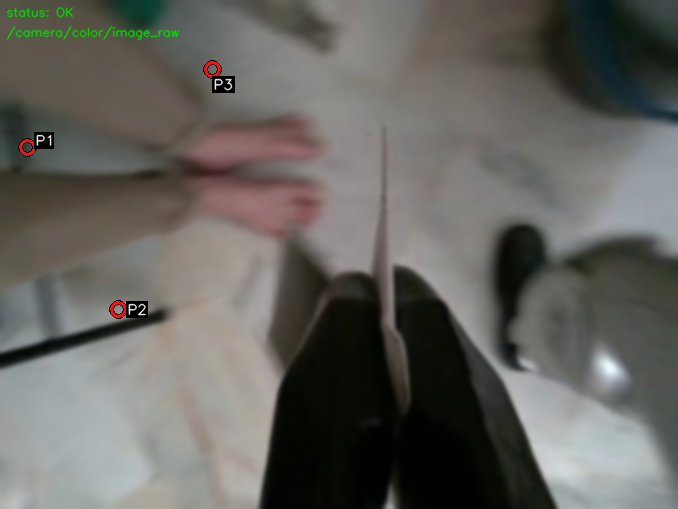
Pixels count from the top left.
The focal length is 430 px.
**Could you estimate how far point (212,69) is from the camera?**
772 millimetres

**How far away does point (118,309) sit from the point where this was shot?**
811 millimetres

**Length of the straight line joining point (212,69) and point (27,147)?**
404 millimetres

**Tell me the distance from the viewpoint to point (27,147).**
835 millimetres

